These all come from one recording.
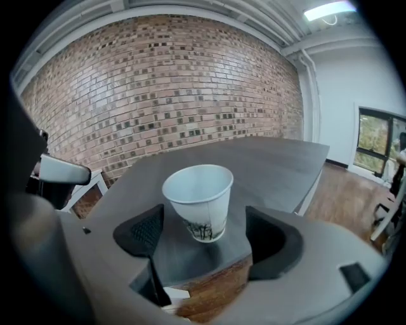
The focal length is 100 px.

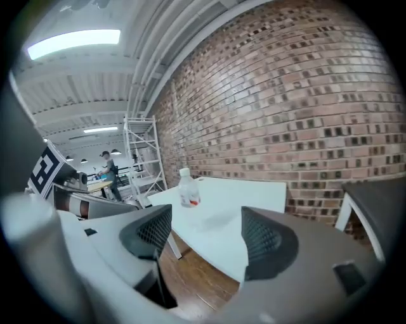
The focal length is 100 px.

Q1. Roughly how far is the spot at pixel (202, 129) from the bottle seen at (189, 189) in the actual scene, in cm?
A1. 77.6

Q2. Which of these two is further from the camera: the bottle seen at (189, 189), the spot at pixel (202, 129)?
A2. spot at pixel (202, 129)

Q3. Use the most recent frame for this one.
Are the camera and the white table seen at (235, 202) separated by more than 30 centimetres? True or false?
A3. True.

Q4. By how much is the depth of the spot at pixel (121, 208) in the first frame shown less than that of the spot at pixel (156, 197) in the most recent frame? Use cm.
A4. 47.5

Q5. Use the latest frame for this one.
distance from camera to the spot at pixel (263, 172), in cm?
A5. 60.1

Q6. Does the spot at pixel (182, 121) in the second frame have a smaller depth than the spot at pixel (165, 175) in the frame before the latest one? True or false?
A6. False.

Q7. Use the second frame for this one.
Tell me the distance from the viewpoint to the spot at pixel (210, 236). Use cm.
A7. 26.6

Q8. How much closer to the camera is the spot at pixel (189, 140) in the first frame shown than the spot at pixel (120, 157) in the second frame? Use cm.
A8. 301.0

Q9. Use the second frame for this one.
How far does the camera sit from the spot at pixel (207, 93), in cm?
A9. 80.9

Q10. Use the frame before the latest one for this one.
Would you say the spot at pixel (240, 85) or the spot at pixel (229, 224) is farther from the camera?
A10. spot at pixel (240, 85)

